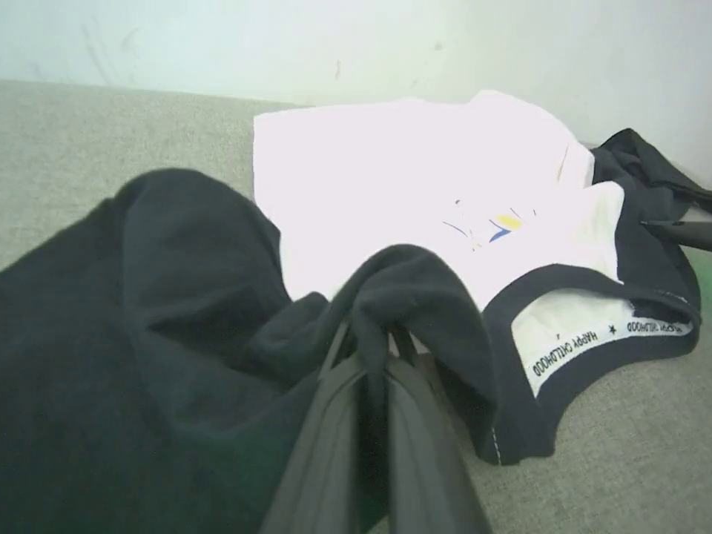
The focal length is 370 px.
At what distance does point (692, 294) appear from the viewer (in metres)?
0.210

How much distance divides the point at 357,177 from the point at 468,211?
7.1 centimetres

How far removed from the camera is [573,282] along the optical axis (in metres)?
0.184

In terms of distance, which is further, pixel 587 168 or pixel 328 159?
pixel 587 168

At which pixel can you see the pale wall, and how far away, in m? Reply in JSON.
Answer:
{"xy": [134, 37], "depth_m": 0.380}

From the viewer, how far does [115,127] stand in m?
0.246

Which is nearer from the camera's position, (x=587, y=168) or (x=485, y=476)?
(x=485, y=476)

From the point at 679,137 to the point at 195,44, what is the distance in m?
0.859

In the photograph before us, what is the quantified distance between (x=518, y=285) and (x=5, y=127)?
1.037 ft

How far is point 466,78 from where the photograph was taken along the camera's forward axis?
48.6 centimetres

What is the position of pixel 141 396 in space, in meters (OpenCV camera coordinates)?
(-0.071, 0.043, 0.127)

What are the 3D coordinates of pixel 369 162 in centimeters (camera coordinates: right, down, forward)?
(0.9, -6.8, 23.8)

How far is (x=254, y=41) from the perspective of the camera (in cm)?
40.5

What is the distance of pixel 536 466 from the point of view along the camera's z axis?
139 millimetres

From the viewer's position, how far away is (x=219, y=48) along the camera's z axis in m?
0.404

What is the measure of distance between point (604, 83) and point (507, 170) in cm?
44.8

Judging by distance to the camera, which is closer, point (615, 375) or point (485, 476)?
point (485, 476)

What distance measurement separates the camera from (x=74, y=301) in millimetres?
144
